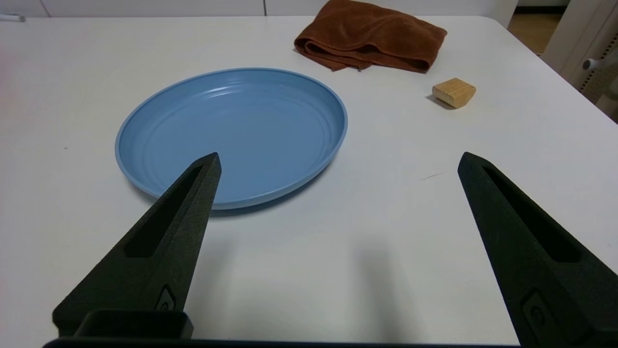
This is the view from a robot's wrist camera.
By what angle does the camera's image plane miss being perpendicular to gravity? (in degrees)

46

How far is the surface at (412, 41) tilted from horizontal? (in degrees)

52

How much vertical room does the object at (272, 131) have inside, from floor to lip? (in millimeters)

23

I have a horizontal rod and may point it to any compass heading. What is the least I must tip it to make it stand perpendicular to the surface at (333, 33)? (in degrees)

62

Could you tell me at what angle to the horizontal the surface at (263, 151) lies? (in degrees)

2

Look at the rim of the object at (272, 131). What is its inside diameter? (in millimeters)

191

